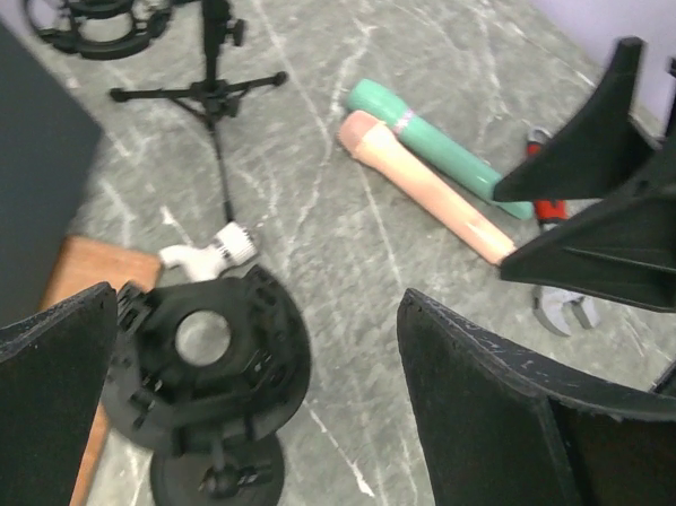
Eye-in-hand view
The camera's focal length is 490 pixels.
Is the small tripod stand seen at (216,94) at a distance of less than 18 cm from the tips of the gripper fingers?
No
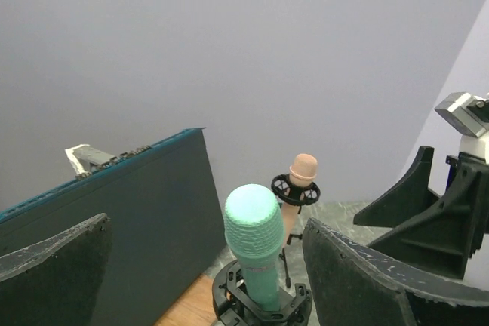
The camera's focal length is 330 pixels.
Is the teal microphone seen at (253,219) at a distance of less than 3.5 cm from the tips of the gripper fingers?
No
